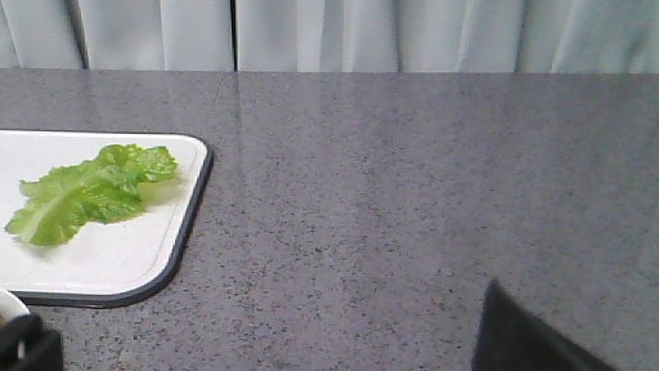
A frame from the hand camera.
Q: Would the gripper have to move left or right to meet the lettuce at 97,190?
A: left
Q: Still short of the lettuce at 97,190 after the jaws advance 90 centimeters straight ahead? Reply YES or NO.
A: NO
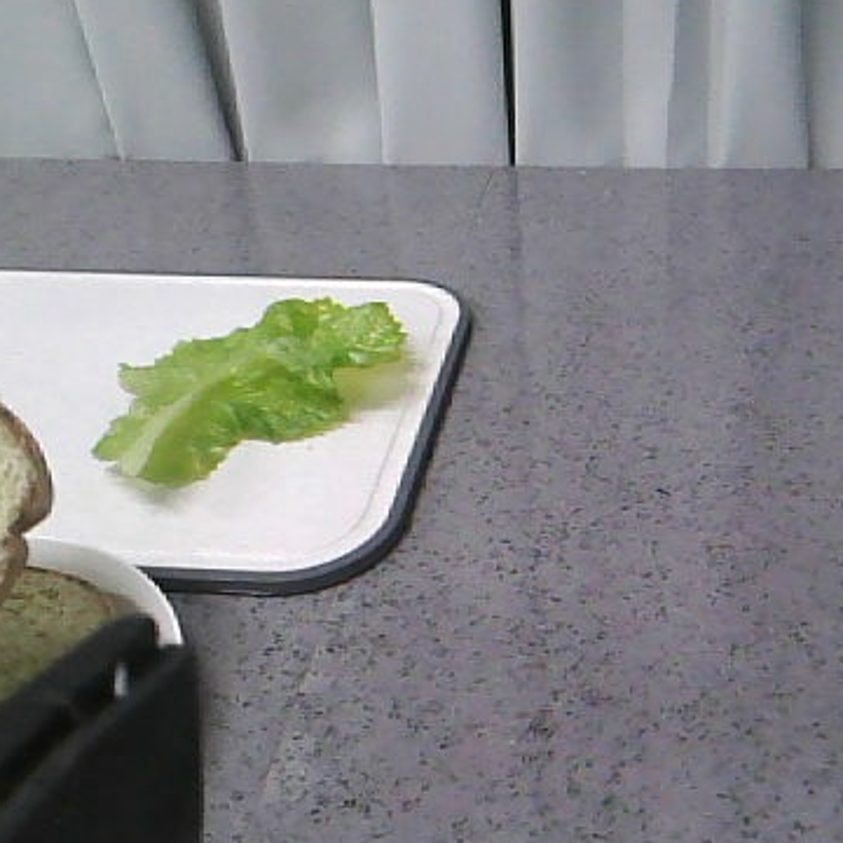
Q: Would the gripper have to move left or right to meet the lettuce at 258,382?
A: left
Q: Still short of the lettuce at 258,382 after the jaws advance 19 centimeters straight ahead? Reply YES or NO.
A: YES
